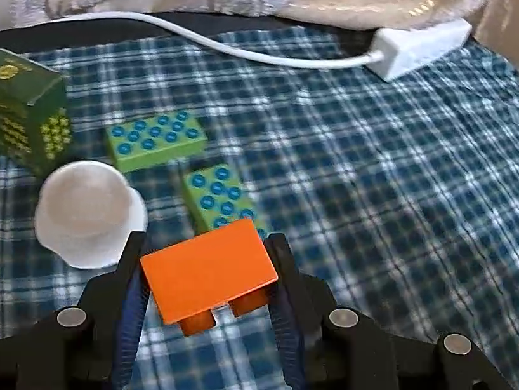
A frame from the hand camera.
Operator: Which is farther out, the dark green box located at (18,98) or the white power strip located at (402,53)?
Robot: The white power strip
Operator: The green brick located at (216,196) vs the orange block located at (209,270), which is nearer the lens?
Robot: The orange block
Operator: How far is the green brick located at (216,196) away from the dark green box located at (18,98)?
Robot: 4.8 inches
